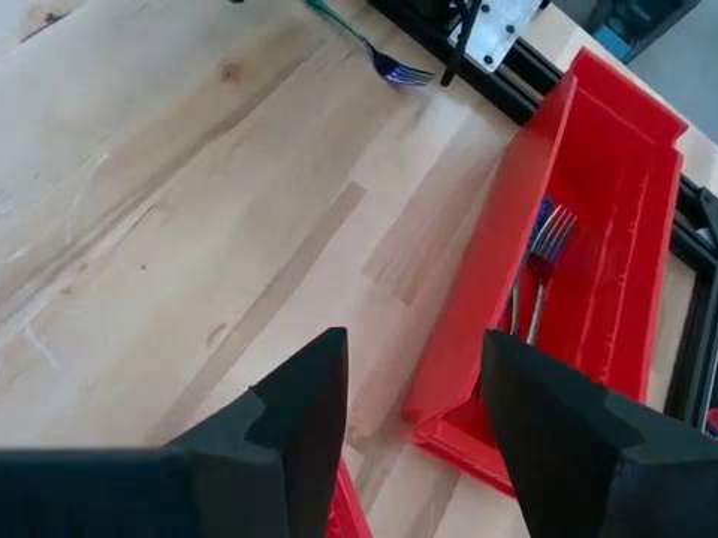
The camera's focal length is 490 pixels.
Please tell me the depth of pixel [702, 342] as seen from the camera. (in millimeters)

Approx. 405 mm

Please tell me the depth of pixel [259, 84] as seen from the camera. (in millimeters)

Approx. 366 mm

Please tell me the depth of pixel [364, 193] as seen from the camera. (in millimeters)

Approx. 365 mm

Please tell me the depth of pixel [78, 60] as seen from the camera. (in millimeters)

Approx. 326 mm

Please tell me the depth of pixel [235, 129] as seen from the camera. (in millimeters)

Approx. 347 mm

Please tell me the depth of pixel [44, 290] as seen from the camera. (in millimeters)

Approx. 274 mm

